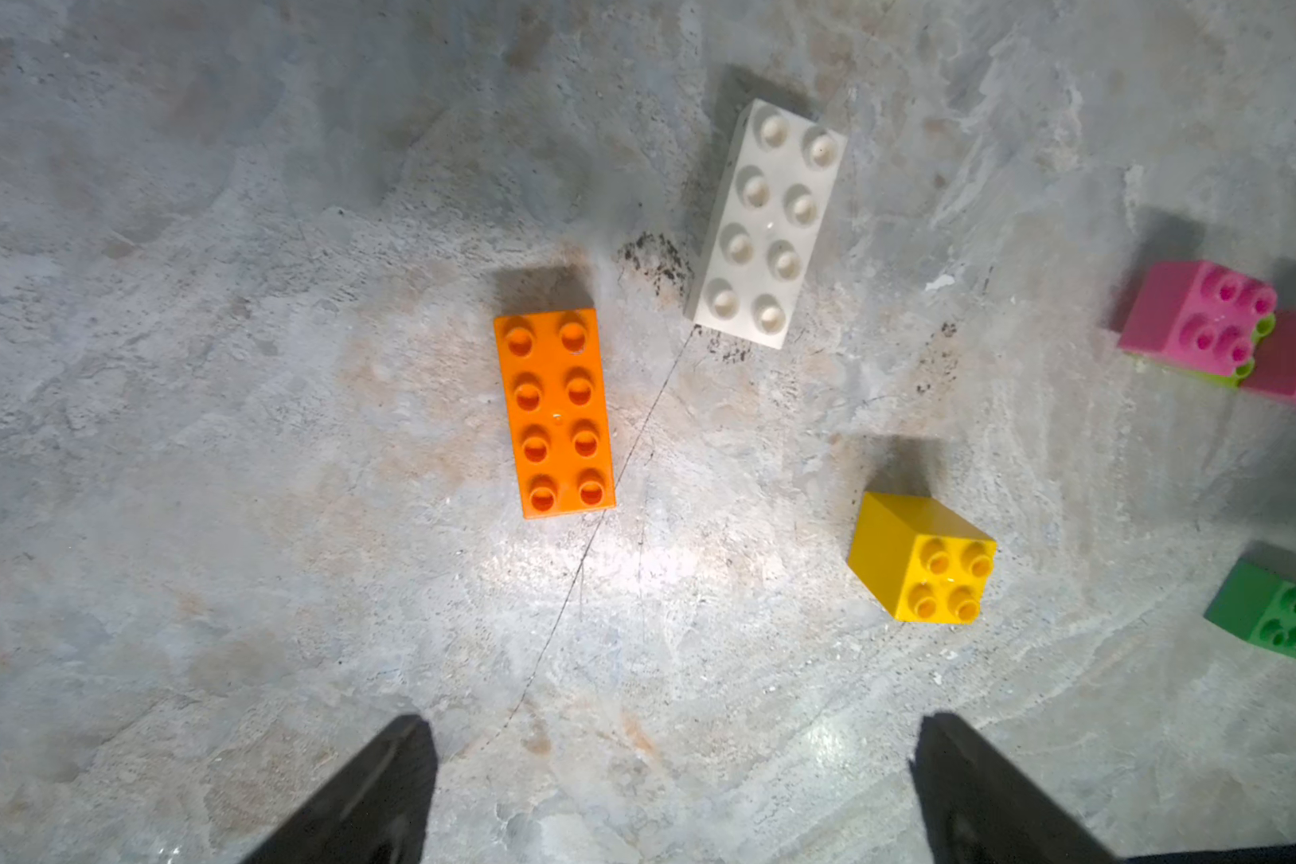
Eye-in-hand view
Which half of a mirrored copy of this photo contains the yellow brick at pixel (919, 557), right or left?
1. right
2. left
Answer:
2. left
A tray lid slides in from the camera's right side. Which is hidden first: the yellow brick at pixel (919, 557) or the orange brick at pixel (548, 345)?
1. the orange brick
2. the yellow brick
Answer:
2. the yellow brick
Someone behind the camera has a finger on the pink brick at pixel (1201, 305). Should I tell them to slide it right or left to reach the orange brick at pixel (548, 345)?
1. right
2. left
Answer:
2. left
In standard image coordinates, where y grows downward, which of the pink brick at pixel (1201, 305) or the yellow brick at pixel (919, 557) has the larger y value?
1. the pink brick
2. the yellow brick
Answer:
2. the yellow brick
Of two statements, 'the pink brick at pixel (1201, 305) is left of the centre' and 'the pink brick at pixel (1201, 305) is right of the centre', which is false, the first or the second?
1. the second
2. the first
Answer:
2. the first
